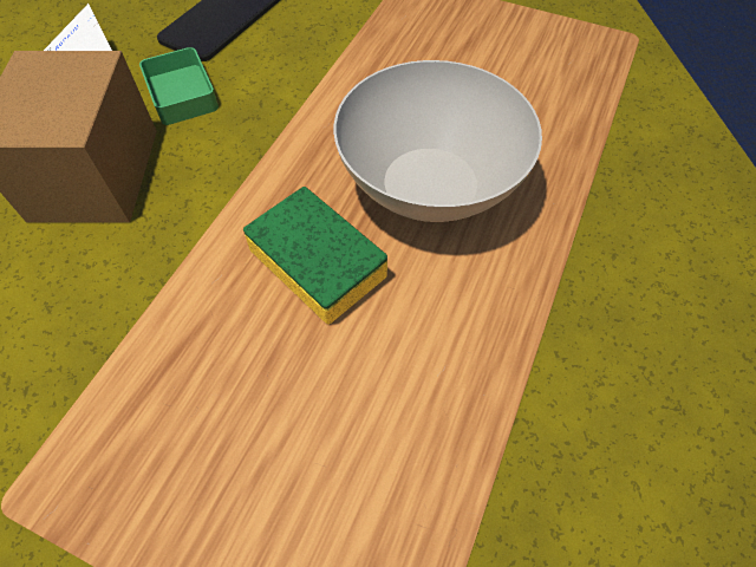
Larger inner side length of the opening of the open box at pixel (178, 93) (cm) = 7.7cm
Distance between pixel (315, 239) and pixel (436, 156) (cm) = 16.1cm
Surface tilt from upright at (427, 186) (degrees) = 90°
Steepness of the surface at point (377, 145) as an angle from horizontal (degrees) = 50°
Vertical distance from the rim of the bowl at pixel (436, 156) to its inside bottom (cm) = 6.7cm
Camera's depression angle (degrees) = 58°
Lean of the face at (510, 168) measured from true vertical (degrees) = 34°
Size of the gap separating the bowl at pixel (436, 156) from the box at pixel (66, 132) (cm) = 18.3cm
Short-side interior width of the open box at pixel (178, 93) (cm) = 5.6cm
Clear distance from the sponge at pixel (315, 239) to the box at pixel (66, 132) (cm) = 11.4cm
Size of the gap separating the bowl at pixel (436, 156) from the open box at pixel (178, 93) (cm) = 15.8cm
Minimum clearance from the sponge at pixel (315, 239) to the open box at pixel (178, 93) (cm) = 16.5cm
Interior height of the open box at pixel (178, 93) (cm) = 2.0cm
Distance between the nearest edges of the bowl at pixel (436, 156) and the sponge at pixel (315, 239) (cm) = 2.7cm
